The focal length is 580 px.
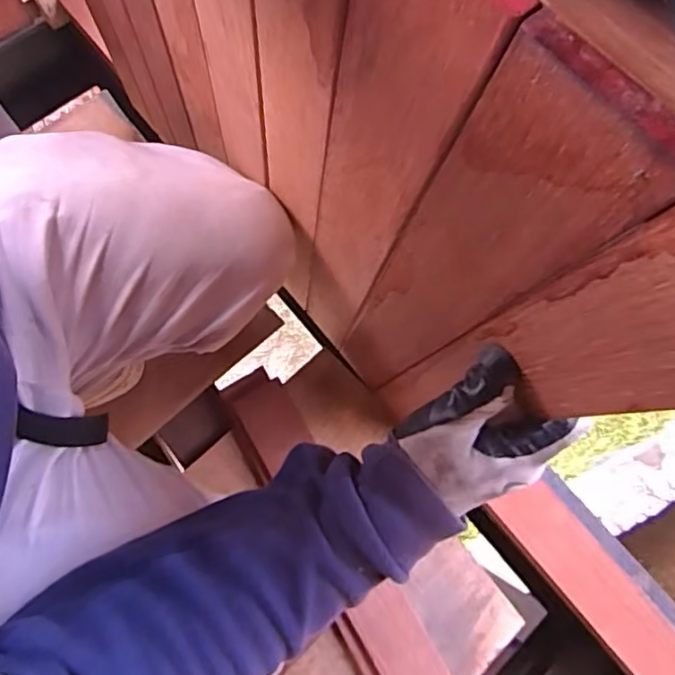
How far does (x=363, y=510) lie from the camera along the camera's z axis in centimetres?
37.8

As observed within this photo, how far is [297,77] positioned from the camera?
0.978ft

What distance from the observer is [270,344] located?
1097mm

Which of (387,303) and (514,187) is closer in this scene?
(514,187)

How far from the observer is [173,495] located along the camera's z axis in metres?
0.481

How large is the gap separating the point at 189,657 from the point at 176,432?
1.369ft

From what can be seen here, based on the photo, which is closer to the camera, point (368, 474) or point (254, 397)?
point (368, 474)

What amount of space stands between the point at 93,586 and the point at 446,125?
33.7 cm

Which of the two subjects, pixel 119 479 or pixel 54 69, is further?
pixel 54 69

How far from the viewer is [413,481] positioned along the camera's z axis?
372 mm

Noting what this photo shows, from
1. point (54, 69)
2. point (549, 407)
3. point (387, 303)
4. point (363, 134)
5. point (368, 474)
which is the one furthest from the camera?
point (54, 69)

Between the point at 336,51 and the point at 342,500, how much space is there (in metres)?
0.263

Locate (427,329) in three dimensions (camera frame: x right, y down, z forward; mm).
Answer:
(62, -9, 421)

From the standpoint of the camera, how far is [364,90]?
0.250 metres

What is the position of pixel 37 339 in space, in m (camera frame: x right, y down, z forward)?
(-0.229, -0.001, 0.437)

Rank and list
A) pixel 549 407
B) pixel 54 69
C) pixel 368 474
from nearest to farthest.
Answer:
pixel 549 407 → pixel 368 474 → pixel 54 69

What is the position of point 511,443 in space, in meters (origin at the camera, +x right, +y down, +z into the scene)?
(0.102, 0.059, 0.367)

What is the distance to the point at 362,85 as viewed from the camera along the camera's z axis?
0.249m

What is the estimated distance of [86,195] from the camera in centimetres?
42.7

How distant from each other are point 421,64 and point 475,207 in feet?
0.226

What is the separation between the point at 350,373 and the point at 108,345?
1.205 feet

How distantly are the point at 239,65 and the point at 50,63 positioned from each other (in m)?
0.973

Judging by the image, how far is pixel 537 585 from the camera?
0.988 m
